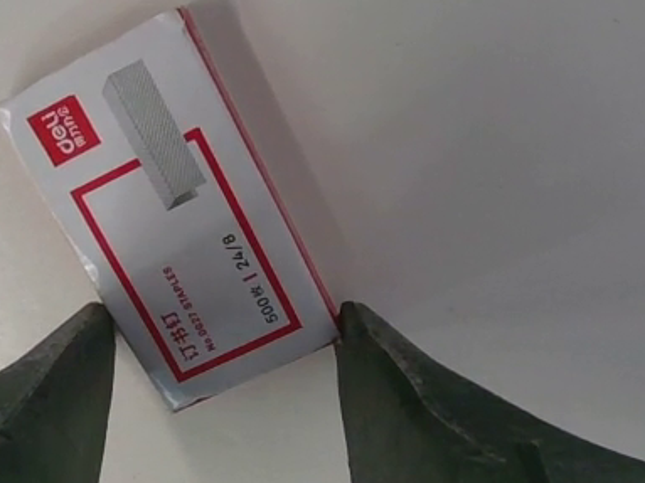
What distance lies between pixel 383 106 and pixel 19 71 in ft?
0.229

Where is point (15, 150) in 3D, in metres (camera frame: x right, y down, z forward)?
(-0.060, -0.018, 0.135)

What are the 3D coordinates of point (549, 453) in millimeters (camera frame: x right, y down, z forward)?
(23, 22, 78)

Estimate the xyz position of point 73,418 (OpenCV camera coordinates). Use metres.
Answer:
(-0.037, 0.026, 0.103)

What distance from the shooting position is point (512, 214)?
151mm

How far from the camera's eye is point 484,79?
142 millimetres

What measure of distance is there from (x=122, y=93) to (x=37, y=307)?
5.1cm

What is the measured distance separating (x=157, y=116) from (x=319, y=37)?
0.034 meters

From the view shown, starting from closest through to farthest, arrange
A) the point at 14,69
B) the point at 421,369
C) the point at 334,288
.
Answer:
the point at 421,369 → the point at 14,69 → the point at 334,288

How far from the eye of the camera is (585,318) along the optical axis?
0.159 meters

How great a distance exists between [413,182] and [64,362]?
76 millimetres

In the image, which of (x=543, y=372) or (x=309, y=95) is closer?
(x=309, y=95)

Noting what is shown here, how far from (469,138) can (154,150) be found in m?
0.061

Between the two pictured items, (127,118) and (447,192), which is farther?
(447,192)

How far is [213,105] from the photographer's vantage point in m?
0.128

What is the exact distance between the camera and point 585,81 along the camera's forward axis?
0.144 meters

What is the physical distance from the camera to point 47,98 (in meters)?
0.122

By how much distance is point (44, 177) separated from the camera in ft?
0.414

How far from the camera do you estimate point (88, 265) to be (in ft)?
0.434

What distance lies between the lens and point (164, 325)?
0.451 ft

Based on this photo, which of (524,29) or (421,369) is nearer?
(421,369)

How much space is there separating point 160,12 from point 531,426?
3.70 inches

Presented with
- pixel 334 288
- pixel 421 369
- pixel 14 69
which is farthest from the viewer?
pixel 334 288
